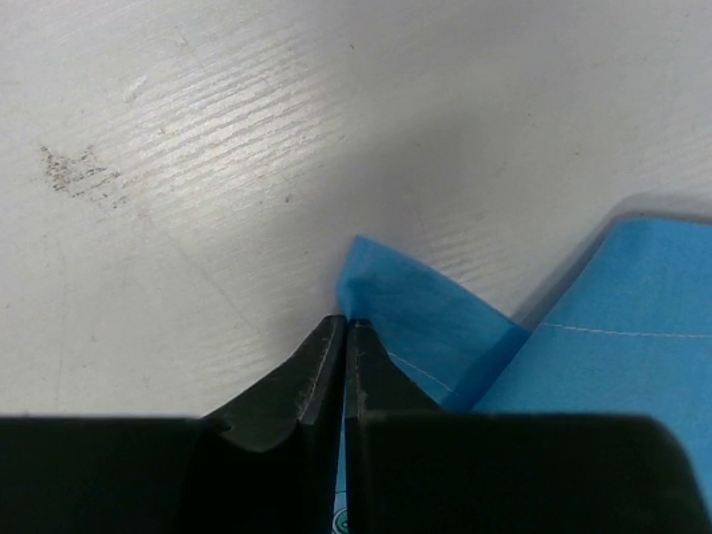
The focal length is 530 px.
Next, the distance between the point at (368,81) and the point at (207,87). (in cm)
3.9 cm

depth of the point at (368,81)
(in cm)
12.8 cm

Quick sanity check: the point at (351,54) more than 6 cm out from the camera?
yes

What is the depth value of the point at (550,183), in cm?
13.5 cm

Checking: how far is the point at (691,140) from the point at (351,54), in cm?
8.9 cm

